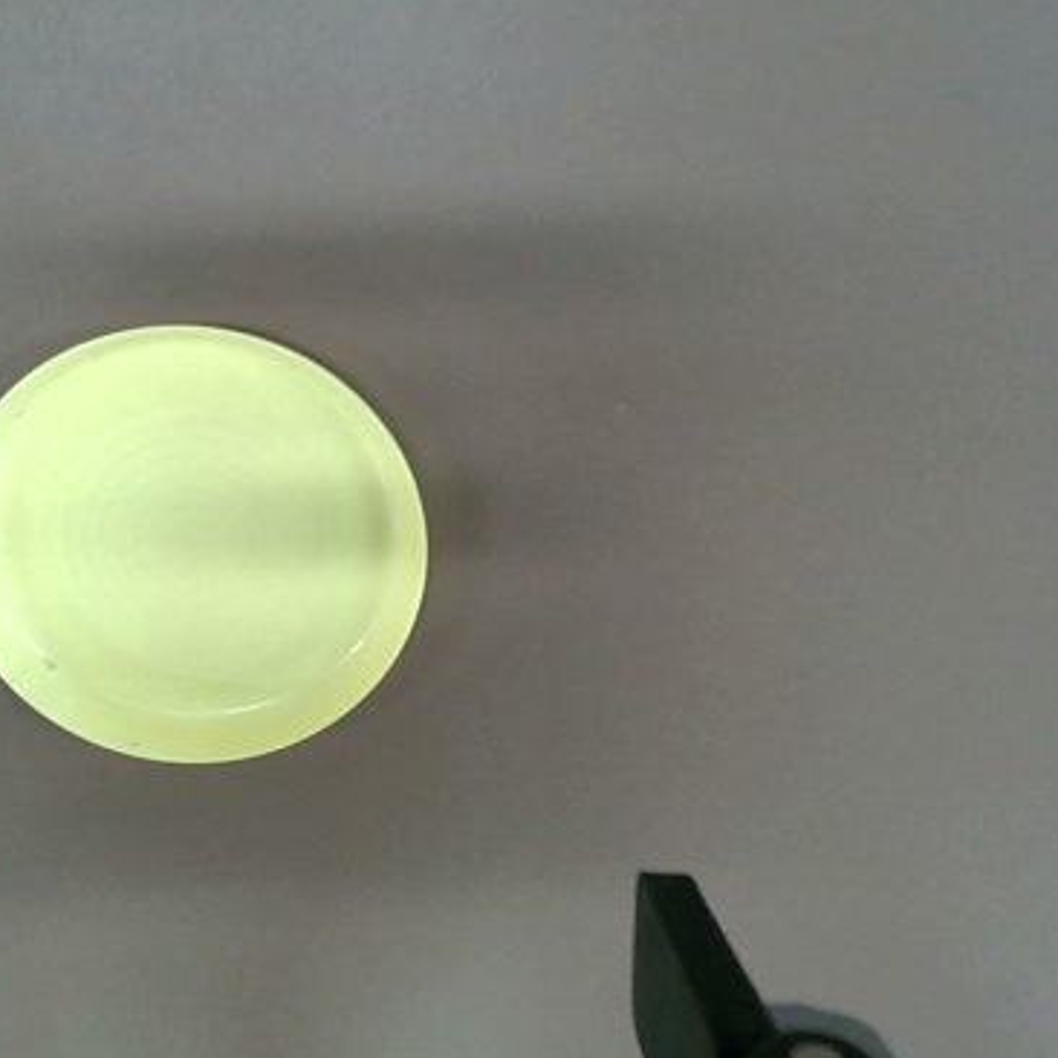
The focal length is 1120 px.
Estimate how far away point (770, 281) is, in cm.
42.8
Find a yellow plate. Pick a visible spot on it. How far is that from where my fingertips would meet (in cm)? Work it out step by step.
Where the fingertips would meet: at (315, 894), depth ~ 16.4 cm
Yellow plate: at (186, 527), depth ~ 44.8 cm
Forward = object depth - fingertip depth = 44.8 - 16.4 = 28.4 cm
Right of the fingertips ~ -7.0 cm
Down from the fingertips ~ -4.4 cm
Straight-line distance = sqrt(forward**2 + right**2 + down**2) = sqrt(28.4**2 + (-7.0)**2 + (-4.4)**2) = 29.6 cm
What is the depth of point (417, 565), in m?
0.450
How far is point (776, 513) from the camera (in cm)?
46.0
